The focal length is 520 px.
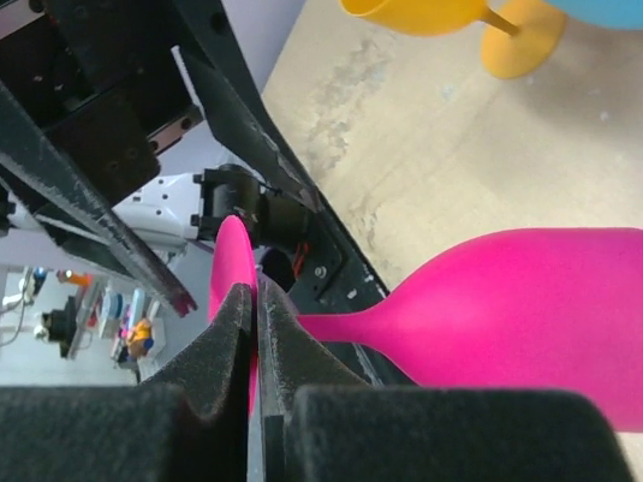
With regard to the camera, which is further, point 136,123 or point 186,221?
point 186,221

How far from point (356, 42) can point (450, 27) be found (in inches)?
10.56

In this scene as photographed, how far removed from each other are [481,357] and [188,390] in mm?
129

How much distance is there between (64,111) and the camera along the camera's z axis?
19.7 cm

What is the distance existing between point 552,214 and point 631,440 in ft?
0.52

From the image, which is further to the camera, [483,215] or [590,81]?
[483,215]

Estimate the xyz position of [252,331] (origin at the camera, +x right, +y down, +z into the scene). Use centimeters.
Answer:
(-1.5, 1.9, 11.0)

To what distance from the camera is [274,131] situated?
0.660 ft

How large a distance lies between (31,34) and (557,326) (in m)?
0.21

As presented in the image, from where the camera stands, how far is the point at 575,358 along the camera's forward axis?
0.18 meters

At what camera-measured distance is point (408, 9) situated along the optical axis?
349 millimetres

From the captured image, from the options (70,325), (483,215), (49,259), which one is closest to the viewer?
(483,215)

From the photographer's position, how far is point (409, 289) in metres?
0.19

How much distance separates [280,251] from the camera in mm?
654

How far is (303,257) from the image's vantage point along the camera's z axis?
25.03 inches

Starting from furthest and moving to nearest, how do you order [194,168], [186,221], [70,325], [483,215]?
[70,325], [194,168], [186,221], [483,215]

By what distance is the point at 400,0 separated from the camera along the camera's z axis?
34.1cm

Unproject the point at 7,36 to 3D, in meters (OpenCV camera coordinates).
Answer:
(-0.112, -0.073, 0.172)

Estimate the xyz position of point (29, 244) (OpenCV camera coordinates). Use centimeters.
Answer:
(-57.9, 0.7, 97.3)

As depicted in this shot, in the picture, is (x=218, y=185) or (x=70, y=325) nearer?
(x=218, y=185)

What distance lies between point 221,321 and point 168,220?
45.1cm

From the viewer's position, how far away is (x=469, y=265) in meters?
0.19

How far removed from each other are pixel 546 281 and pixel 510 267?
0.039 ft
